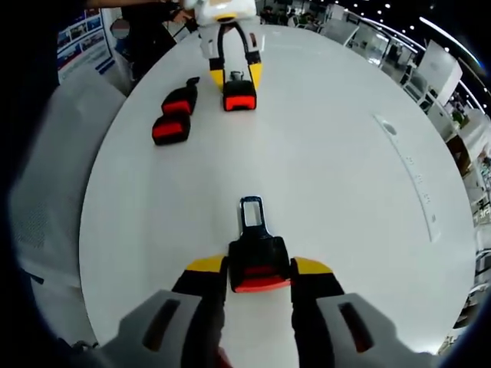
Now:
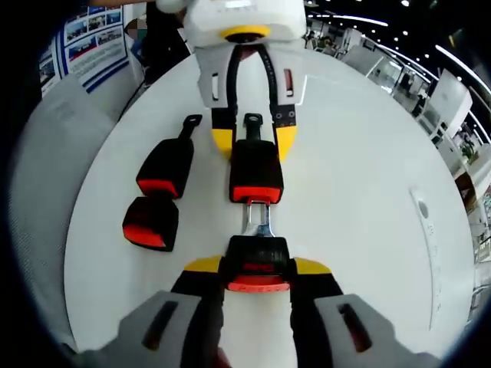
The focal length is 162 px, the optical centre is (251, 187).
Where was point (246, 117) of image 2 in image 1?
[232, 73]
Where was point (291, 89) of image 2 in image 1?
[255, 43]
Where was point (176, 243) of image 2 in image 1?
[189, 137]
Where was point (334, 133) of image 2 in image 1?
[299, 77]
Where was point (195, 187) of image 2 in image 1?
[200, 110]
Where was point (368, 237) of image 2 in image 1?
[329, 130]
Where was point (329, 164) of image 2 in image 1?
[293, 92]
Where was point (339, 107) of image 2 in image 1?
[306, 64]
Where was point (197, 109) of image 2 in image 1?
[195, 74]
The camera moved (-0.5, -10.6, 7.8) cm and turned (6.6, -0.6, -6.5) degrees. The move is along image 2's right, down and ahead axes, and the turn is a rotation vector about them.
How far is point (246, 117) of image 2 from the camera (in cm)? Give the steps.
Match in image 1: (232, 73)
Lens distortion: too large to triangulate
Depth ≈ 22.8 cm
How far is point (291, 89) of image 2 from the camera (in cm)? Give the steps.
Match in image 1: (255, 43)
Lens distortion: too large to triangulate
Depth ≈ 12.4 cm
